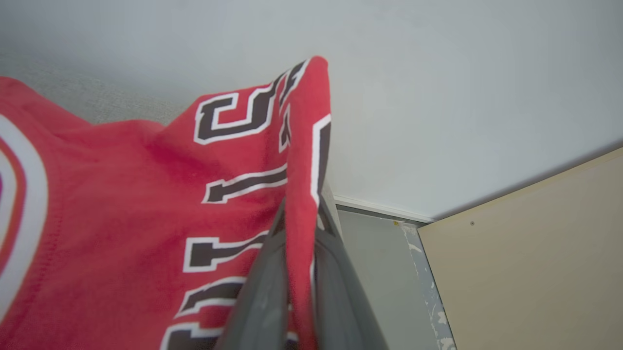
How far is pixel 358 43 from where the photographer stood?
0.993 ft

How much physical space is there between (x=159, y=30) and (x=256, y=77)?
11.8 cm

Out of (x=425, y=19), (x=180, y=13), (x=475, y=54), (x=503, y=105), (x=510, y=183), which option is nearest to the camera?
(x=180, y=13)

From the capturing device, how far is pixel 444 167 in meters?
0.552

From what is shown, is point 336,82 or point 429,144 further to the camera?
point 429,144

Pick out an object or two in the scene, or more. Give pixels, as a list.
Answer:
- grey floor [379, 272]
- beige panel [525, 272]

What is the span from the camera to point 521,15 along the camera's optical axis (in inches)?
11.33

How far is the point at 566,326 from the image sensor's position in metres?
0.479

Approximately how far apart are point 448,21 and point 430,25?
2.1 cm

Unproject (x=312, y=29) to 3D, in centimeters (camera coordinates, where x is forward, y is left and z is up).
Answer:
(28.3, 0.0, 19.6)

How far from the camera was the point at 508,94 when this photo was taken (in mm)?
389

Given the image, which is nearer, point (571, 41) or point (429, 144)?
point (571, 41)

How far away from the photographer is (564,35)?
31.1 cm

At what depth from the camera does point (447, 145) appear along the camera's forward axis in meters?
0.484

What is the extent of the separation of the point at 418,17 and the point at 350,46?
8.7 centimetres

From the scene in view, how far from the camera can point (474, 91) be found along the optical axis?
379 mm

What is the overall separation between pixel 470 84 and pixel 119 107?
462mm

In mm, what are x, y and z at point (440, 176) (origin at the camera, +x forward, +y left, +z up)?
(585, -318, 40)
